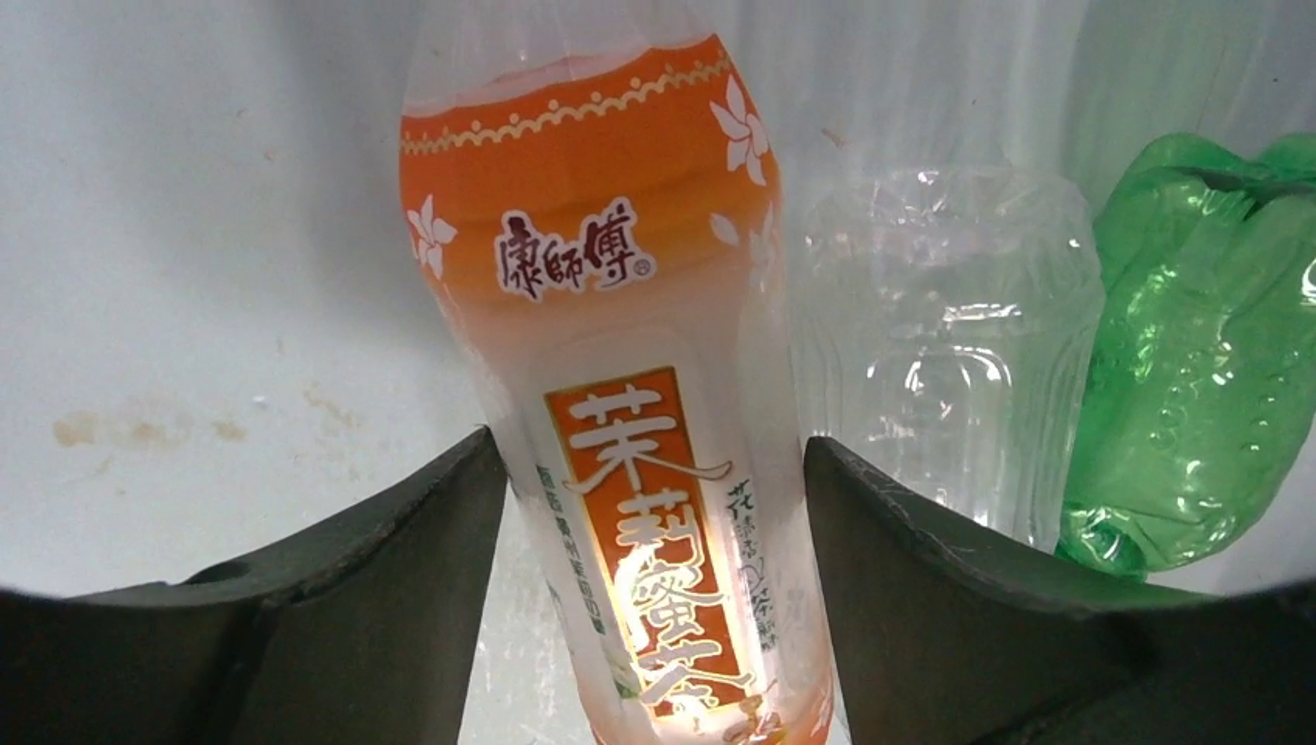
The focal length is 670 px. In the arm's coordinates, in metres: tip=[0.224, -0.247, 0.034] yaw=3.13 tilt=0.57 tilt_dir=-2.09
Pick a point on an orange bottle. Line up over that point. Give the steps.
Orange bottle: at (623, 311)
Where the gripper would land: (651, 453)
Gap right in the image ≈ -0.012 m
Gap up in the image ≈ 0.043 m
Image right, in the arm's axes = (cos(yaw), sin(yaw)) = (cos(3.13), sin(3.13)) = (-1.000, 0.012)
Image up, in the arm's axes = (-sin(yaw), cos(yaw)) = (-0.012, -1.000)
Move = gap right · image right + gap up · image up = -0.012 · (-1.000, 0.012) + 0.043 · (-0.012, -1.000) = (0.011, -0.043) m
New position = tip + move = (0.224, -0.247) + (0.011, -0.043) = (0.235, -0.290) m
Length of the move = √(0.011² + (-0.043)²) = 0.044 m
Lined up before the move (within 0.02 m)? 0.044 ≥ 0.02, so no
